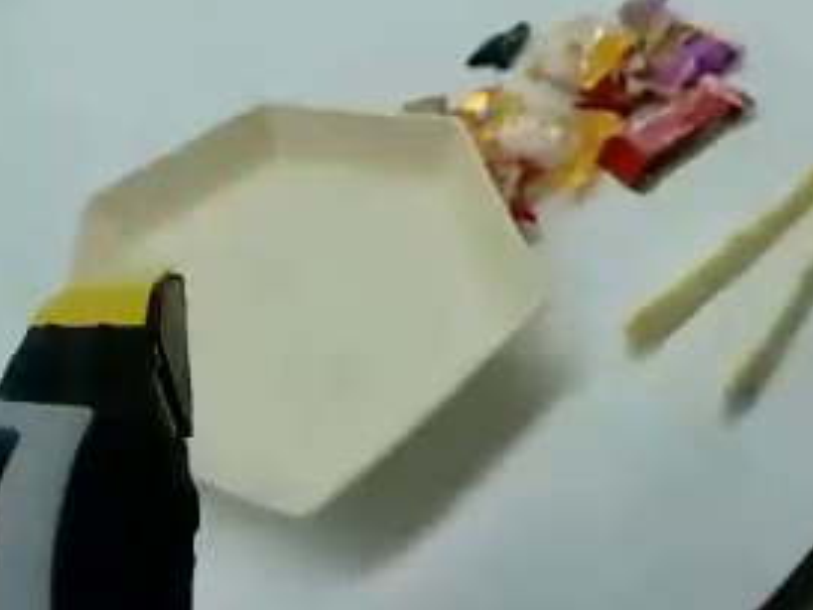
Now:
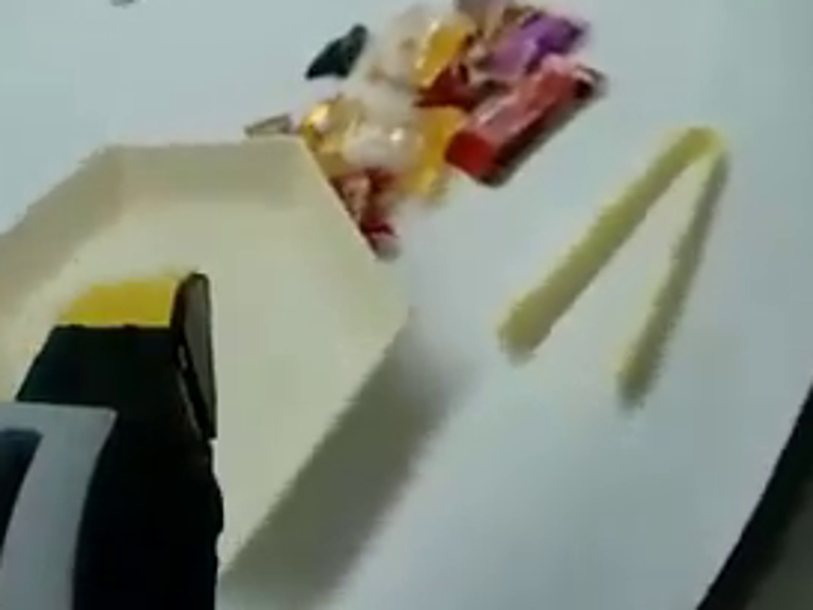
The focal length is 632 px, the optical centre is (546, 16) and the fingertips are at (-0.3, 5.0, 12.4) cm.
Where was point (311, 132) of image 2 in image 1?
[469, 117]
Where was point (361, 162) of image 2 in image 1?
[516, 151]
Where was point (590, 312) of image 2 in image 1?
[712, 323]
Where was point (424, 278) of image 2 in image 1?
[560, 269]
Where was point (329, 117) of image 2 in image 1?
[487, 105]
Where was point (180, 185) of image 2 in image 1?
[332, 148]
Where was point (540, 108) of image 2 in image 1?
[693, 124]
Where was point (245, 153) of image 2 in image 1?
[401, 126]
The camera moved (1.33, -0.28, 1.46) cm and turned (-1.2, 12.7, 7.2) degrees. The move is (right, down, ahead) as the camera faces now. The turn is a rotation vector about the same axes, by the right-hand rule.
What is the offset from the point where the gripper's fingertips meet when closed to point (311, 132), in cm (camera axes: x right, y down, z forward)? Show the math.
Match in image 1: (469, 117)
Lens distortion: too large to triangulate
Depth ≈ 31.4 cm
Right of the camera ≈ -12.4 cm
Down from the camera ≈ 6.2 cm
From the fingertips = (right, down, depth) - fingertips = (-12.4, 6.2, 31.4) - (-0.3, 5.0, 12.4) = (-12.1, 1.2, 19.0) cm
Would closing now pinch that exact spot? no
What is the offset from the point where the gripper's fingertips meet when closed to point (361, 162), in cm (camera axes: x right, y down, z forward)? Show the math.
Match in image 1: (516, 151)
Lens distortion: too large to triangulate
Depth ≈ 28.4 cm
Right of the camera ≈ -8.7 cm
Down from the camera ≈ 6.9 cm
From the fingertips = (right, down, depth) - fingertips = (-8.7, 6.9, 28.4) - (-0.3, 5.0, 12.4) = (-8.4, 1.9, 16.0) cm
Would closing now pinch that exact spot? no
